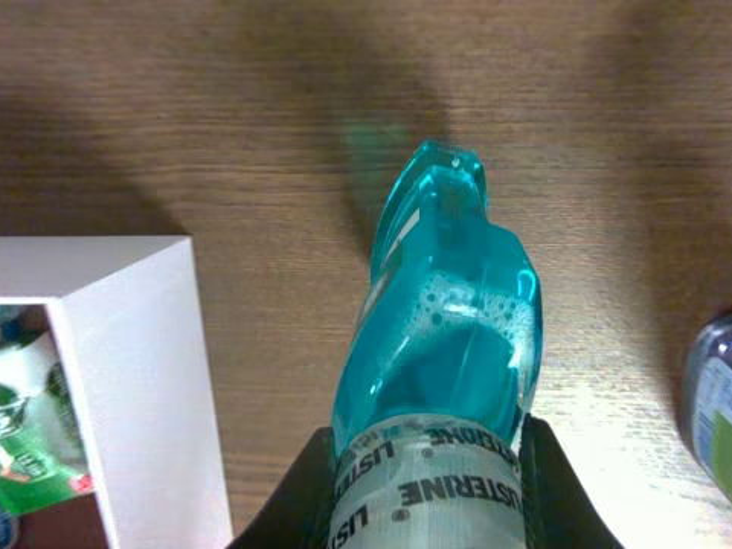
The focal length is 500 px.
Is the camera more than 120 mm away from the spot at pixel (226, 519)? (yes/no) yes
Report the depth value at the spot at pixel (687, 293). 223 mm
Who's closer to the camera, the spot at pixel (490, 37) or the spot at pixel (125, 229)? the spot at pixel (490, 37)
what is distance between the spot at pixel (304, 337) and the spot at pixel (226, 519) 120 mm
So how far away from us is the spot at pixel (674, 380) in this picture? 236 mm
